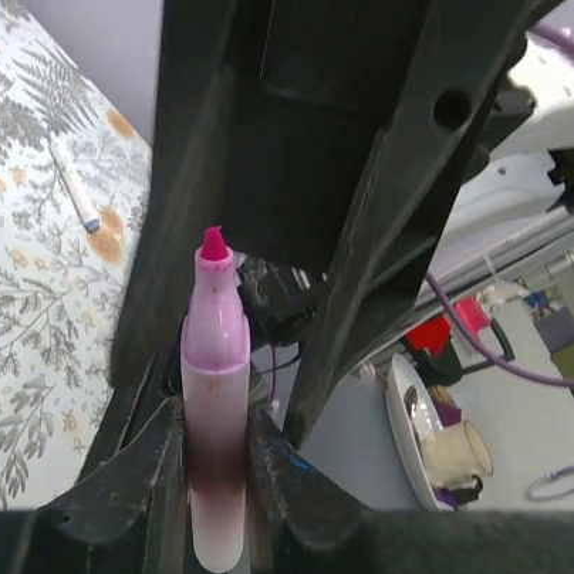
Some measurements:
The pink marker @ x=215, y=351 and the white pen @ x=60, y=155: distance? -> Roughly 455 mm in a straight line.
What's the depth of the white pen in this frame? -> Approximately 502 mm.
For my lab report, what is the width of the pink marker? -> I'd put it at 13 mm.
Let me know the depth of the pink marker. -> 107 mm.
